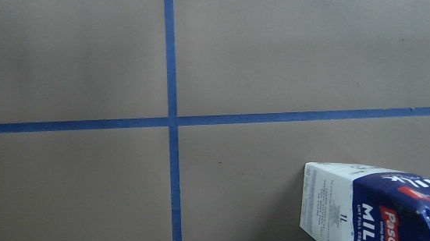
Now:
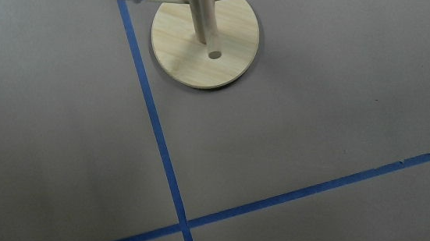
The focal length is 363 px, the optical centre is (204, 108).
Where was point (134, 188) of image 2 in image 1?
[128, 68]
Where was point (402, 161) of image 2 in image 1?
[412, 109]
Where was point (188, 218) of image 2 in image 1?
[179, 114]
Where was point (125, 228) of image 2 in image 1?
[108, 108]
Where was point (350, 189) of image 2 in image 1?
[353, 124]
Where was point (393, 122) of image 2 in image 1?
[414, 66]
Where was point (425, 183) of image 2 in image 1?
[429, 136]
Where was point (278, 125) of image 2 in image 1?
[298, 39]
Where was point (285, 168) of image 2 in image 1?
[293, 86]
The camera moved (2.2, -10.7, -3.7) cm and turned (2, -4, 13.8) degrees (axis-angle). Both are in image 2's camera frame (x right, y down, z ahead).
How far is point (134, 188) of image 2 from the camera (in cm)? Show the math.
In image 1: (128, 68)
Lens distortion: small
Without the rotation = (128, 68) rotated by (-2, 4, -13.8) degrees = (148, 97)
Shift in y = 97 - 188 = -91 px
Pixels from centre = 97 - 108 = -11 px
Depth = (focal length * move down - pixels from centre * move ahead) / shift = (363 * (-10.7) - (-11) * (-3.7)) / (-91) = (-3884.1 - 40.7) / (-91) = -3924.8 / (-91) = 43.1 cm
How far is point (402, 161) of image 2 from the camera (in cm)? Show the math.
In image 1: (412, 109)
Lens distortion: small
Without the rotation = (412, 109) rotated by (-2, 4, -13.8) degrees = (442, 67)
Shift in y = 67 - 161 = -94 px
Pixels from centre = 67 - 108 = -41 px
Depth = (focal length * move down - pixels from centre * move ahead) / shift = (363 * (-10.7) - (-41) * (-3.7)) / (-94) = (-3884.1 - 151.7) / (-94) = -4035.8 / (-94) = 42.9 cm
